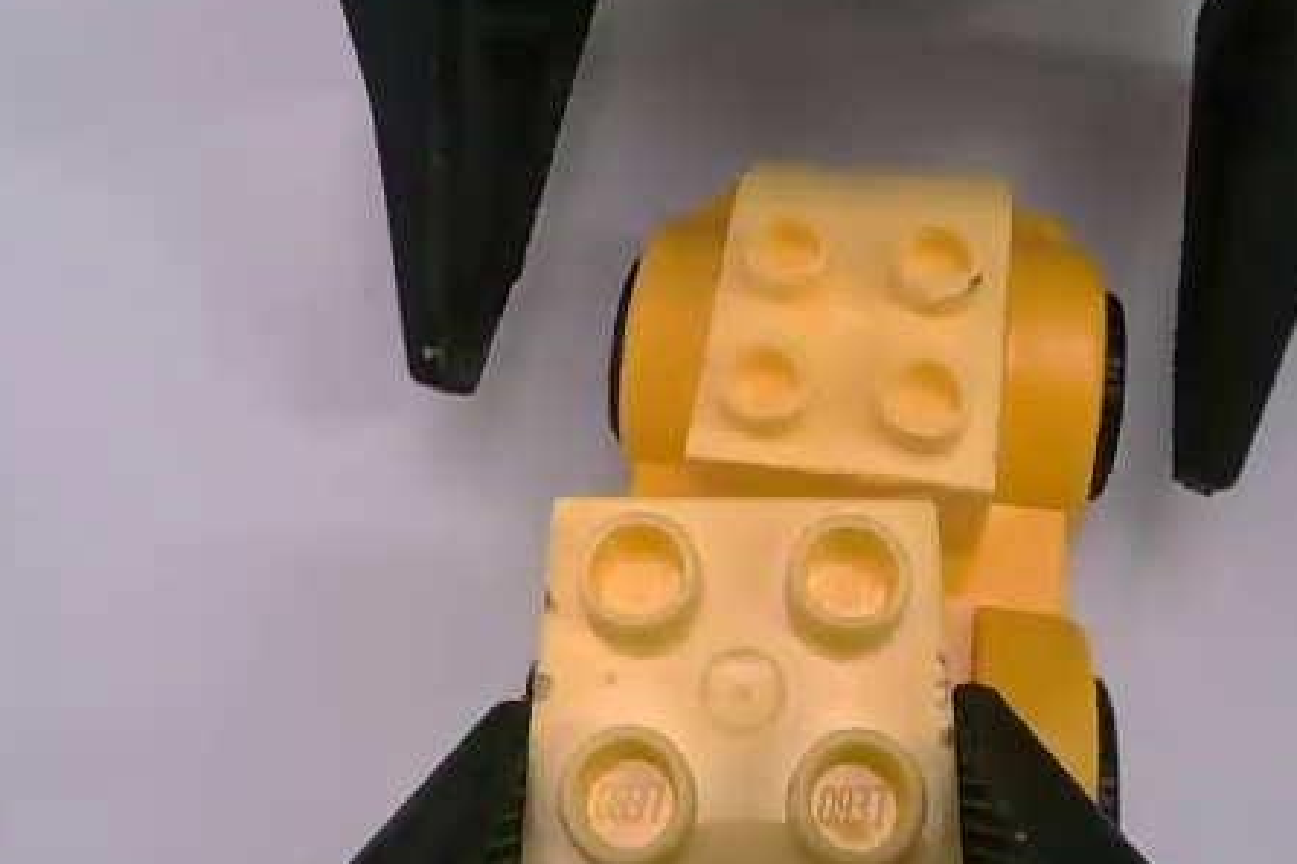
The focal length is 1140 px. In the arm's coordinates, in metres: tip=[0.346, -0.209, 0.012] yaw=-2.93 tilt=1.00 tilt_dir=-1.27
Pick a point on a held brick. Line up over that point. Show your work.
Held brick: at (745, 798)
Where the gripper would land: (743, 757)
Error right in the picture ≈ 0.002 m
Error up in the picture ≈ -0.006 m
Picture right, in the arm's axes = (cos(yaw), sin(yaw)) = (cos(-2.93), sin(-2.93)) = (-0.978, -0.210)
Picture up, in the arm's axes = (-sin(yaw), cos(yaw)) = (0.210, -0.978)
Move = error right · picture right + error up · picture up = 0.002 · (-0.978, -0.210) + (-0.006) · (0.210, -0.978) = (-0.003, 0.005) m
Goal = tip + move = (0.346, -0.209) + (-0.003, 0.005) = (0.343, -0.204) m
Distance to move = √((-0.003)² + 0.005²) = 0.006 m
Lined up to begin with (within 0.02 m)? 0.006 < 0.02, so yes
